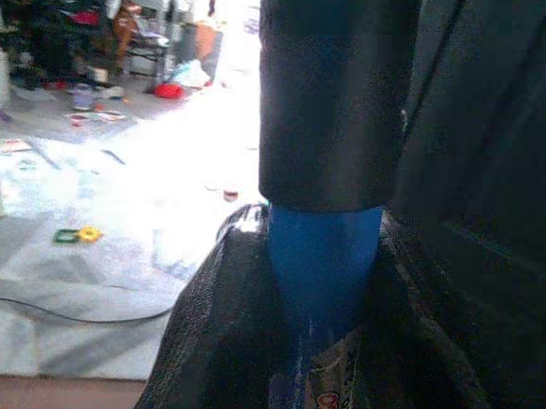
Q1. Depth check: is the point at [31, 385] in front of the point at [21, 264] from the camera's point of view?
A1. yes

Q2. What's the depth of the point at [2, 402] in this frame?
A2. around 83.9 cm

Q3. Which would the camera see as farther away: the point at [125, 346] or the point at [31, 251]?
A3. the point at [31, 251]

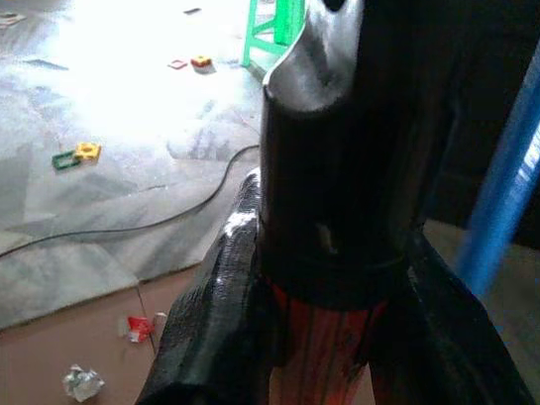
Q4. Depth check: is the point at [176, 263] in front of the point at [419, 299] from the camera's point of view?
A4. no

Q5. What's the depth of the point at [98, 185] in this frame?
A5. around 117.5 cm

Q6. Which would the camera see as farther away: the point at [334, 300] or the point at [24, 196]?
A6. the point at [24, 196]

